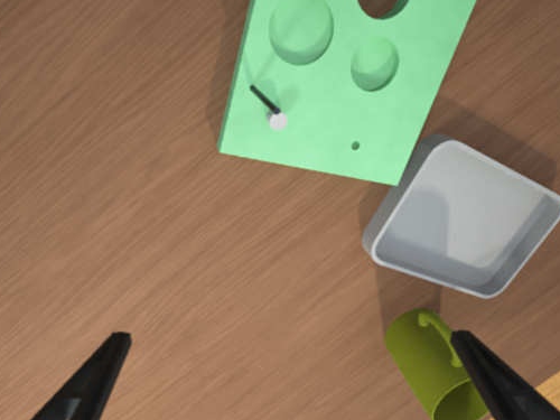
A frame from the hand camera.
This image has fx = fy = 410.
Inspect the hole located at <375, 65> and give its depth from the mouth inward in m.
0.007

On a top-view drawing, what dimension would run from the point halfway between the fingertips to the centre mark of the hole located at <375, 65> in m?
0.127

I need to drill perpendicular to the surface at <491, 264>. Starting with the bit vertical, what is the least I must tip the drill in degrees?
0

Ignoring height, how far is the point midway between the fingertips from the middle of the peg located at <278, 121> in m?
0.046

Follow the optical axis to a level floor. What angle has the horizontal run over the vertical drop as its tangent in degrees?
31

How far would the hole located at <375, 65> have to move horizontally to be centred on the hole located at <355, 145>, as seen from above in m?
0.060

